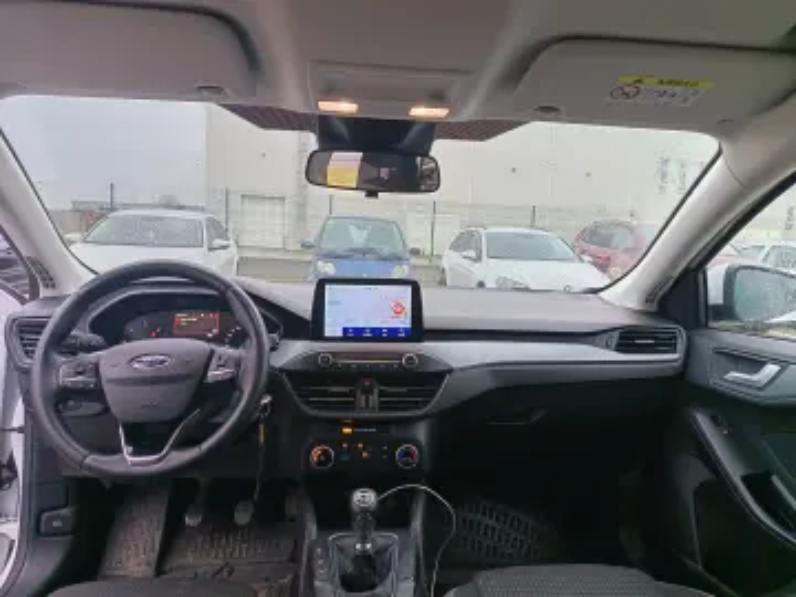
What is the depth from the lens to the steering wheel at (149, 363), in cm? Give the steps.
Edges: (30, 369), (269, 369)
Real size parallel to the image plane: about 40.2 cm
Size in the image = 269 - 30 = 239 px
Focal length: about 550 px
Distance = focal length * real size / size in the image = 550 * 40.2 / 239 = 92.5 cm
